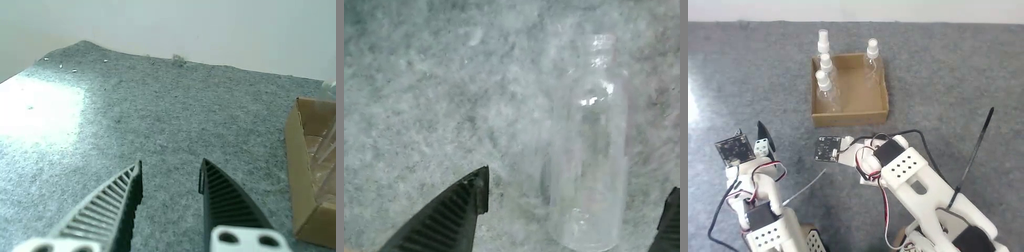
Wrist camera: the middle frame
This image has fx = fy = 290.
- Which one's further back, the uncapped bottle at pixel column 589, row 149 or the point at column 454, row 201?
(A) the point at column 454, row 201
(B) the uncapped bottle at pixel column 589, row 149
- (B)
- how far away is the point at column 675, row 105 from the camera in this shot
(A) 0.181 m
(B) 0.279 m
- (A)
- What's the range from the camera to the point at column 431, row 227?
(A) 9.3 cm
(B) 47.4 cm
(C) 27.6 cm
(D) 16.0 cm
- (A)
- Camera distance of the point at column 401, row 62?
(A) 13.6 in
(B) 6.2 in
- (B)
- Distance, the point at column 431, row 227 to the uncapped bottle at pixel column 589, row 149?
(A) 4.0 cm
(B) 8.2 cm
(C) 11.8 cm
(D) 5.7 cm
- (C)
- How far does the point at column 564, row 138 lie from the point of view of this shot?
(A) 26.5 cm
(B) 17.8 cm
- (B)
